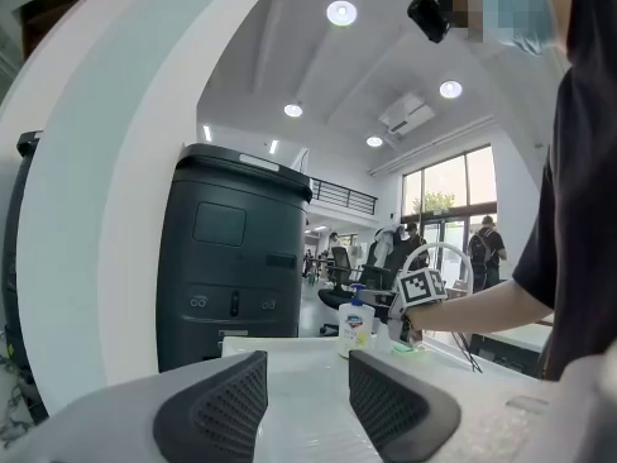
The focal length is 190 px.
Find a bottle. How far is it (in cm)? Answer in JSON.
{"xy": [355, 318], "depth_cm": 44.8}
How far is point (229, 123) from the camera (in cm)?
470.2
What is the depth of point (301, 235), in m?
0.75
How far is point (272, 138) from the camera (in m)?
5.21
